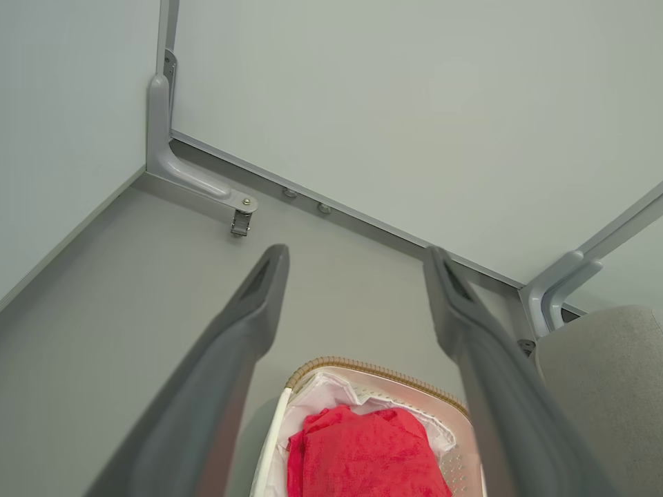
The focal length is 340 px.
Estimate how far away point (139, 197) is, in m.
0.654
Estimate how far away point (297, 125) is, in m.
0.660
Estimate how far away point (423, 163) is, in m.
0.685
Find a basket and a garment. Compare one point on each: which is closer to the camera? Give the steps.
Basket: at (375, 380), depth ≈ 46.1 cm
Garment: at (362, 456), depth ≈ 38.3 cm
Comparison: 38.3 < 46.1
Answer: garment
